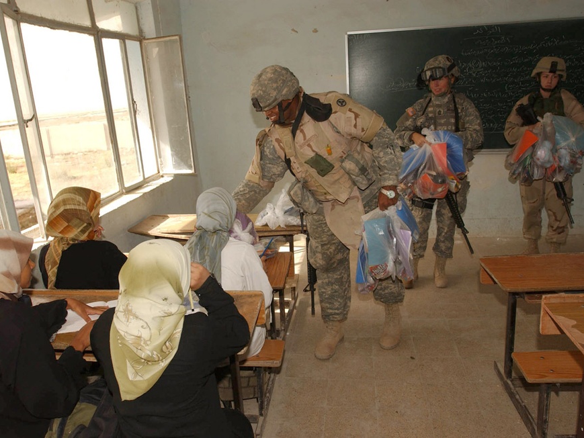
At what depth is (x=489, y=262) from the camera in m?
2.58

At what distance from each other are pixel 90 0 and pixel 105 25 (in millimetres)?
253

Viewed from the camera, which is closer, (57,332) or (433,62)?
(57,332)

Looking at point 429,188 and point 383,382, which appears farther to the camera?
point 429,188

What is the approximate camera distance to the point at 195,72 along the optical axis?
5116 millimetres

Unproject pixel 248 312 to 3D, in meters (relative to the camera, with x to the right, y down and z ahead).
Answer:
(-0.17, 0.38, 1.90)

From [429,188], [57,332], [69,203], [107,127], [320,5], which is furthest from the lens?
[320,5]

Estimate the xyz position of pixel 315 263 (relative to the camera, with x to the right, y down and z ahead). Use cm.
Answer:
(15, 28, 308)

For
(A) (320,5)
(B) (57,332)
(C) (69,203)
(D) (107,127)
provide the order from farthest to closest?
1. (A) (320,5)
2. (D) (107,127)
3. (C) (69,203)
4. (B) (57,332)

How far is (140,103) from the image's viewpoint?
4.62m

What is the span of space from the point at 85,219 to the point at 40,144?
107cm

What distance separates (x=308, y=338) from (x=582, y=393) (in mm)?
1850

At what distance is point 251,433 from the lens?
173 centimetres

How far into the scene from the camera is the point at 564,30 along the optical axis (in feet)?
14.9

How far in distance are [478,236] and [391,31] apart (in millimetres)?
2340

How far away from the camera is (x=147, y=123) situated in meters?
4.70

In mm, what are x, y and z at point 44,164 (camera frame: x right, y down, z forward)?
(-1699, -376, 3216)

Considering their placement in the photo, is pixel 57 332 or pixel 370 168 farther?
pixel 370 168

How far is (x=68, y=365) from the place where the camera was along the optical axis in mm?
1700

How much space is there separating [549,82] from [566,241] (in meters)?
1.70

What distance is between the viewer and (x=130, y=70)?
4538mm

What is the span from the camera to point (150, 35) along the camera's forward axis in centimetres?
458

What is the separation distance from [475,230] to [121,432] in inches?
178
